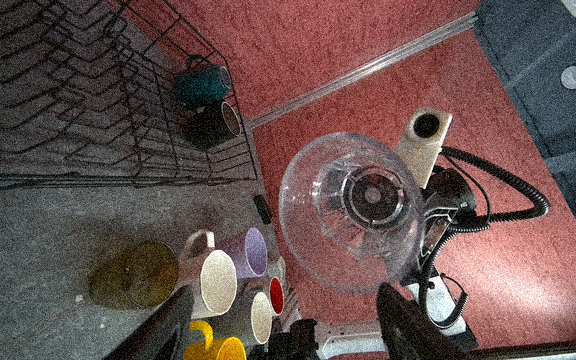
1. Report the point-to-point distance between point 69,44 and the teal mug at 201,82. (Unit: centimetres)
20.8
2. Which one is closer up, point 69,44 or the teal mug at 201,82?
point 69,44
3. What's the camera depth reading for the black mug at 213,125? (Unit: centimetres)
46.0
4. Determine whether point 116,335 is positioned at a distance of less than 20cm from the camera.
no
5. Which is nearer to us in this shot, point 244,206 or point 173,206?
point 173,206
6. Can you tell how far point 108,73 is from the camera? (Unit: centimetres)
35.1
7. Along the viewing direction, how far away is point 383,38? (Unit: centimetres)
74.0
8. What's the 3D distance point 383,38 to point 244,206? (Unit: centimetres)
74.3
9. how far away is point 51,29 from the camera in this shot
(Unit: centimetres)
28.3
